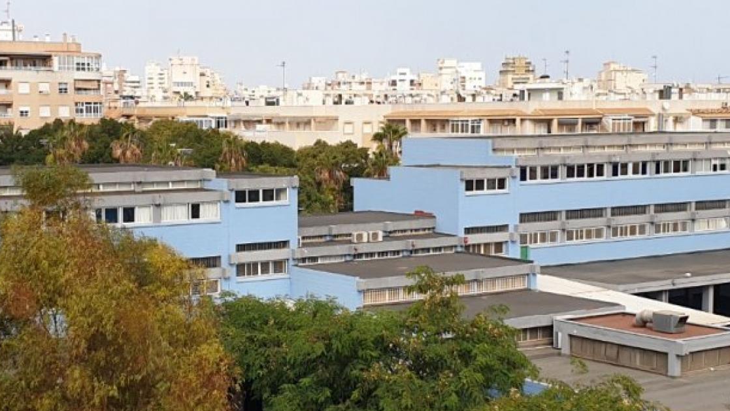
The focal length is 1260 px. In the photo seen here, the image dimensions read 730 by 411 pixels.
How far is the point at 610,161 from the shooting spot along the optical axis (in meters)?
44.4

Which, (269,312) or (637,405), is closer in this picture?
(637,405)

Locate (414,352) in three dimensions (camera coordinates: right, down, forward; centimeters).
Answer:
(85, 258, 2214)

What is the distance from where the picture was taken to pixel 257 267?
110 feet

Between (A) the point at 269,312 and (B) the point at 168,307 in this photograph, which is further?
(A) the point at 269,312

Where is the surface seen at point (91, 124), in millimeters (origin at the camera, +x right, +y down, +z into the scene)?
(-14295, -4239, 65256)

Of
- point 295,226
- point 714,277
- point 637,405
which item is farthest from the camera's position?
point 714,277

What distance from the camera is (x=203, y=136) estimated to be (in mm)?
61743

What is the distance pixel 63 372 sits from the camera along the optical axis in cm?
1299

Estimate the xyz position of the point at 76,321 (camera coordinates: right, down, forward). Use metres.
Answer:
(-3.00, 1.20, 12.90)

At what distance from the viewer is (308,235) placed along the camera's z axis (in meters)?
37.4

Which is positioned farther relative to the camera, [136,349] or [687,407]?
[687,407]

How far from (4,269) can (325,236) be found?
2405 cm

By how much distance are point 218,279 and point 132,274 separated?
16684 millimetres

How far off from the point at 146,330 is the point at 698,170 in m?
37.1

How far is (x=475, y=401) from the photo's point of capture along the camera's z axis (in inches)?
835

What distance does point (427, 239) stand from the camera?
127 feet

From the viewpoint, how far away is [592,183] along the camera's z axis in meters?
43.9

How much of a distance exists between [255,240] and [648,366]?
11.6m

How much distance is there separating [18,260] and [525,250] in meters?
29.6

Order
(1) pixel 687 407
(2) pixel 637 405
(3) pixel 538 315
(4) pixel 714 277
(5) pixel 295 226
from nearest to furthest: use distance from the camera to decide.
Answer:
(2) pixel 637 405, (1) pixel 687 407, (3) pixel 538 315, (5) pixel 295 226, (4) pixel 714 277

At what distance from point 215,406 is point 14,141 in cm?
4950

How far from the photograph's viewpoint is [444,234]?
130 ft
